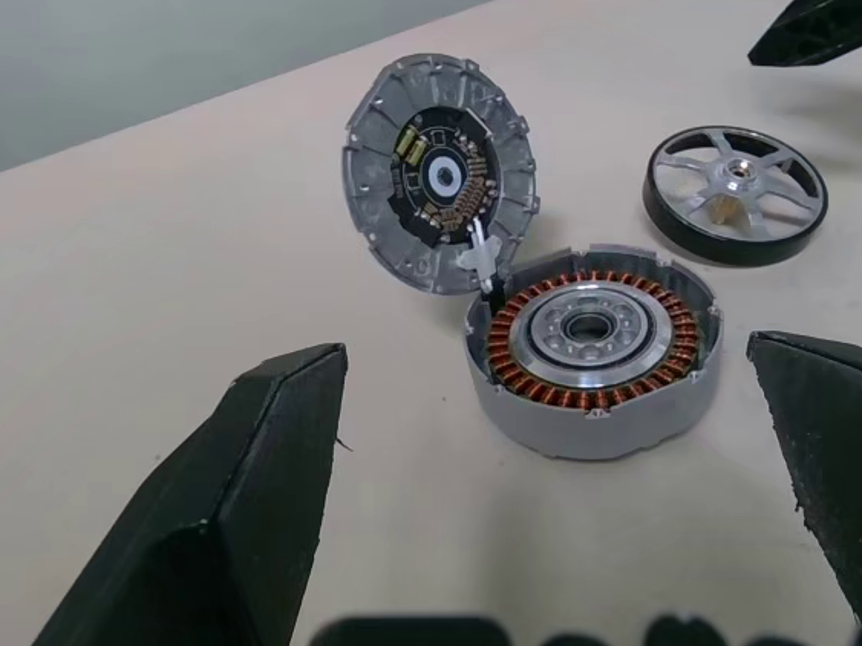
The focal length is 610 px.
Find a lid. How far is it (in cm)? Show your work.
Location: (440, 185)
Opposite edges: (440, 55), (440, 293)
Size in the image = 293 − 55 = 238 px
True size ≈ 7.7 cm
Depth = focal length × true size / size in the image = 610 × 7.7 / 238 = 19.7 cm
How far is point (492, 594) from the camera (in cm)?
15.1
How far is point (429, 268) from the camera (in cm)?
20.6
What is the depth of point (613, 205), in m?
0.284
